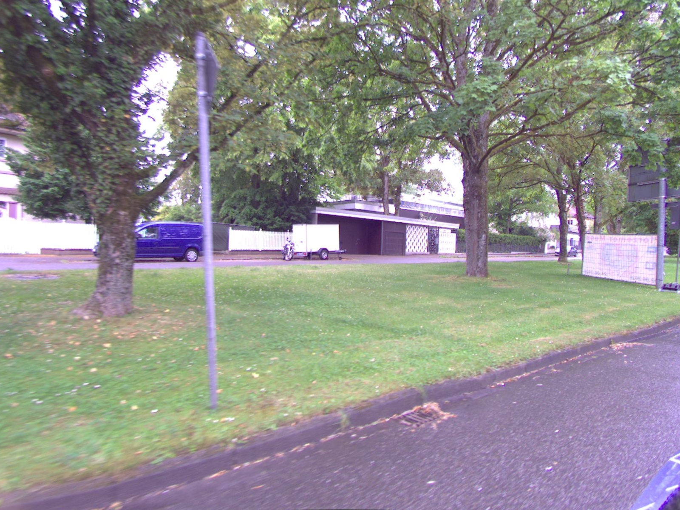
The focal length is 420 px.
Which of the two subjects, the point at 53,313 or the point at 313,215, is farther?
the point at 313,215

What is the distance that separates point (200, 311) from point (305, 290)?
3.25 meters

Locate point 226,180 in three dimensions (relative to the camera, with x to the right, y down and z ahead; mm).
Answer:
(-7654, -4829, 28497)

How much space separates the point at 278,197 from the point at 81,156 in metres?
21.6

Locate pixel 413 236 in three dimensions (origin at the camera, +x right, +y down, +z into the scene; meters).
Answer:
(6.84, -1.60, 39.13)

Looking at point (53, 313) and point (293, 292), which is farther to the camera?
point (293, 292)

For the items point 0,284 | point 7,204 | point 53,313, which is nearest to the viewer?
point 53,313

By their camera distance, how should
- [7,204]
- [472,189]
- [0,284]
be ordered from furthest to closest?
[7,204], [472,189], [0,284]

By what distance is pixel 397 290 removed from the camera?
11081mm

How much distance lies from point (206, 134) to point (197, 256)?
57.9 feet

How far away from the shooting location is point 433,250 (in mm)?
41992

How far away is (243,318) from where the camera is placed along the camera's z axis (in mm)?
7092

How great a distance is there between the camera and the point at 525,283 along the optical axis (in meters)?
13.2

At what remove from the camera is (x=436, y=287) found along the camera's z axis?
38.2 feet

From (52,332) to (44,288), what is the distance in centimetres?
387

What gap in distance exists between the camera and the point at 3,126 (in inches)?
337

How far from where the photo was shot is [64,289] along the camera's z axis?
347 inches

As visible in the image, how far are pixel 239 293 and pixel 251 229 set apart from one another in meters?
18.5

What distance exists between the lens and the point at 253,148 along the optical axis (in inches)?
262

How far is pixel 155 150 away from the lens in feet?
20.1

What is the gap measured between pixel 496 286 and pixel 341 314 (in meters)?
6.11

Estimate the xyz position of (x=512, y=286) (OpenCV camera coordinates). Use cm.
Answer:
(504, 88, 1229)

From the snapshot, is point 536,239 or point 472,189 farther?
point 536,239
